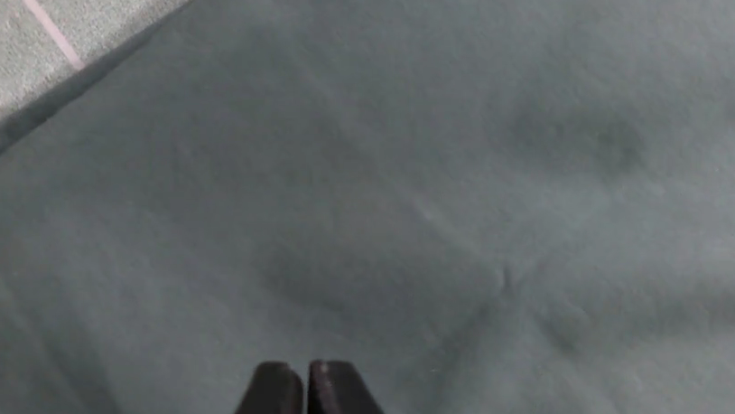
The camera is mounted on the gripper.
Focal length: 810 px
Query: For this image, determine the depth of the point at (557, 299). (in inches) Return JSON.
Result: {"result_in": 10}
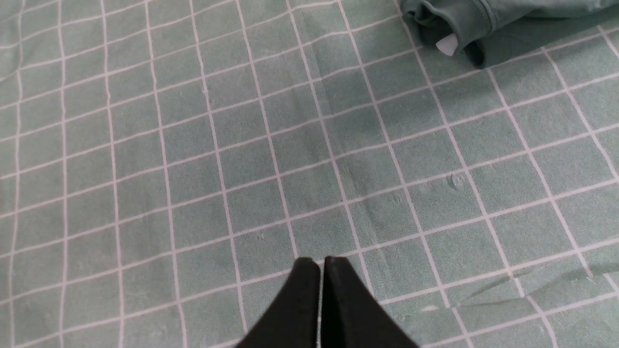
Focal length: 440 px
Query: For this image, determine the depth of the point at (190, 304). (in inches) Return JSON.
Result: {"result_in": 13}
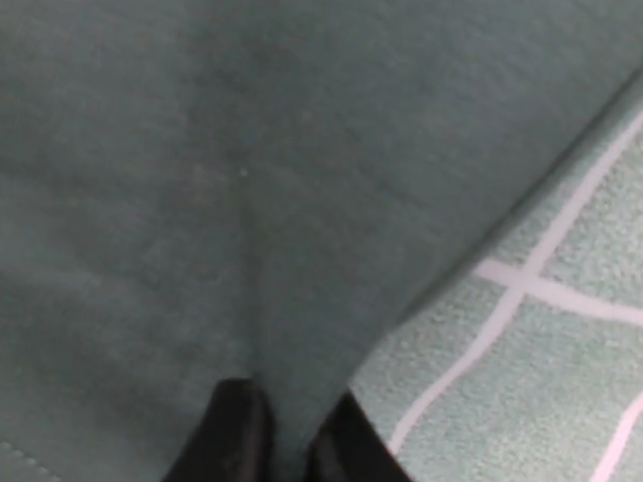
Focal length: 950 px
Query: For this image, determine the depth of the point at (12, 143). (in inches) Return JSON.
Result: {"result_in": 5}
